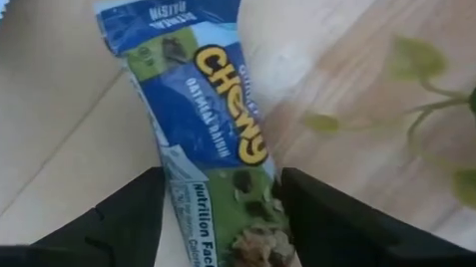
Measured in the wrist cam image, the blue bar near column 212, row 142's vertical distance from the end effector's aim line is two centimetres up.
